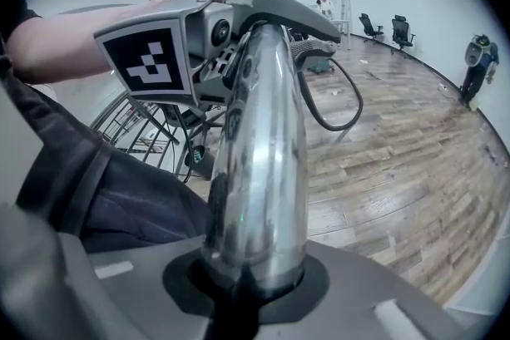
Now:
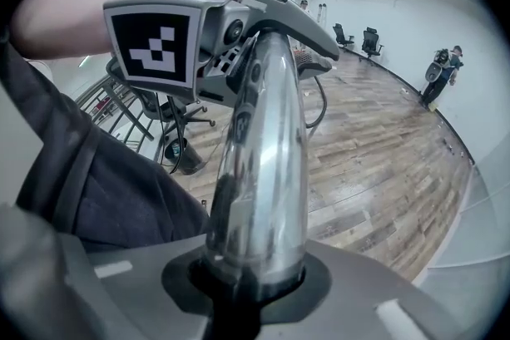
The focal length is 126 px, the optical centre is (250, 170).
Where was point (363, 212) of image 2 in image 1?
[389, 237]
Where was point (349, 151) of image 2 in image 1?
[381, 162]
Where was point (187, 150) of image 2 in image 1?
[205, 157]
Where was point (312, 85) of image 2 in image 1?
[341, 82]
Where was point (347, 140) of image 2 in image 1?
[380, 147]
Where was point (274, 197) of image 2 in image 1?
moved
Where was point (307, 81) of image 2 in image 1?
[336, 79]
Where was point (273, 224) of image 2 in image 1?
moved
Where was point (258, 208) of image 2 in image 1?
moved
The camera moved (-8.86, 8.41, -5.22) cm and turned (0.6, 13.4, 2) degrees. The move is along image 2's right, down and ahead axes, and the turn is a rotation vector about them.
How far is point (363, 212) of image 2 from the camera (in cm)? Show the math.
Match in image 1: (389, 237)
Lens distortion: too large to triangulate
Depth by eye ≈ 68.8 cm
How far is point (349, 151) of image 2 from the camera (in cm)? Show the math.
Match in image 1: (381, 162)
Lens distortion: too large to triangulate
Depth by eye ≈ 94.3 cm
